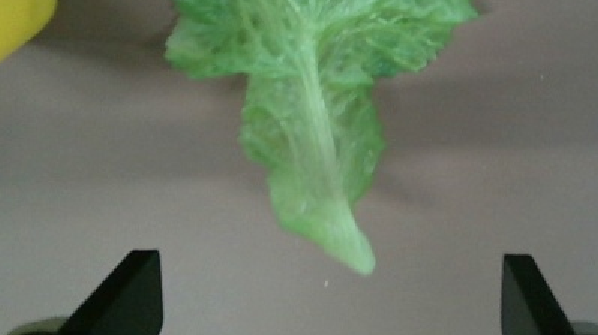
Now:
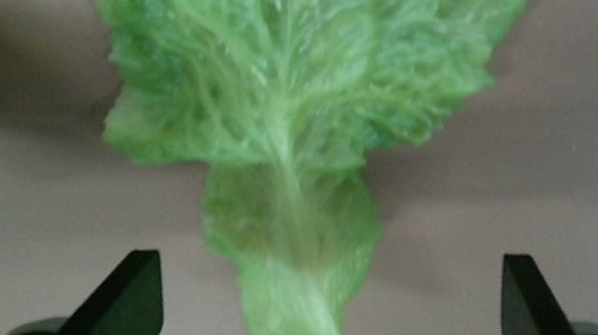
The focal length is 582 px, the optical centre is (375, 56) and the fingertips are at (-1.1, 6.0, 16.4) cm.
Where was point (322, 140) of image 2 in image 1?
[339, 61]
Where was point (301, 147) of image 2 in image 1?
[324, 65]
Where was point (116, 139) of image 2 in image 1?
[175, 58]
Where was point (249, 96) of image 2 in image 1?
[284, 22]
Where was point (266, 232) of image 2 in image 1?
[294, 135]
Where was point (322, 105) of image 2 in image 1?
[340, 34]
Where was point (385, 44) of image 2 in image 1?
out of view
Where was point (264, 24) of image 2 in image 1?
out of view
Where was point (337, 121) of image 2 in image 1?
[352, 49]
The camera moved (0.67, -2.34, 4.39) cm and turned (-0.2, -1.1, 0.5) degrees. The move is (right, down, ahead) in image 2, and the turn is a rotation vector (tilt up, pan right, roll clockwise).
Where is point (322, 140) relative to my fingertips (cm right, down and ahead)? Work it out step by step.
Same point in image 1: (339, 61)
Lens distortion: small
With the camera's turn undone = (339, 61) rotated by (0.2, 1.1, -0.5) degrees = (350, 59)
Disparity in y = 59 - 140 = -81 px
Pixels from centre = 59 - 56 = 3 px
Depth = (focal length × move down - pixels from centre × move ahead) / disparity = (582 × (-2.34) - 3 × 4.39) / (-81) = (-1361.88 - 13.17) / (-81) = -1375.05 / (-81) = 17.0 cm
Right of the camera = (x - centre x) × depth / focal length = (322 - 375) × 17.0 / 582 = -1.5 cm
Down from the camera = (y - centre y) × depth / focal length = (140 - 56) × 17.0 / 582 = 2.5 cm
From the fingertips = (right, down, depth) - fingertips = (-1.5, 2.5, 17.0) - (-1.1, 6.0, 16.4) = (-0.4, -3.5, 0.6) cm
Between the fingers? no
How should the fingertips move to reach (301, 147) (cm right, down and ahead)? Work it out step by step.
Same point in image 1: (324, 65)
Lens distortion: small
With the camera's turn undone = (324, 65) rotated by (0.2, 1.1, -0.5) degrees = (335, 63)
Disparity in y = 63 - 147 = -84 px
Pixels from centre = 63 - 56 = 7 px
Depth = (focal length × move down - pixels from centre × move ahead) / disparity = (582 × (-2.34) - 7 × 4.39) / (-84) = (-1361.88 - 30.73) / (-84) = -1392.61 / (-84) = 16.6 cm
Right of the camera = (x - centre x) × depth / focal length = (301 - 375) × 16.6 / 582 = -2.1 cm
Down from the camera = (y - centre y) × depth / focal length = (147 - 56) × 16.6 / 582 = 2.6 cm
From the fingertips = (right, down, depth) - fingertips = (-2.1, 2.6, 16.6) - (-1.1, 6.0, 16.4) = (-1.0, -3.4, 0.2) cm
Between the fingers? no
